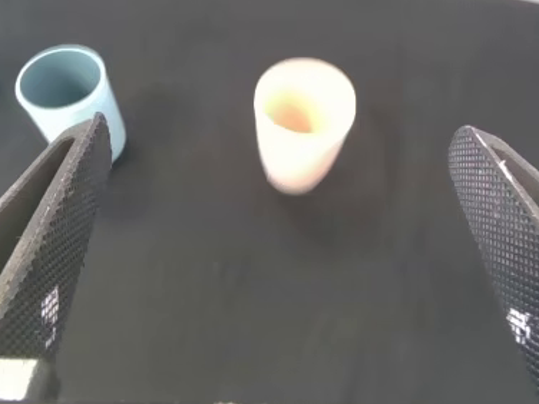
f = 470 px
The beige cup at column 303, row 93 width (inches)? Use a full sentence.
The real-world width of the beige cup at column 303, row 93 is close to 2.8in.
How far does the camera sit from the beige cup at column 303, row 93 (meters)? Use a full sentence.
The distance between the lens and the beige cup at column 303, row 93 is 0.402m.
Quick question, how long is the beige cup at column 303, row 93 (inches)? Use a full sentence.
The true length of the beige cup at column 303, row 93, not its pixel size, is 4.8in.
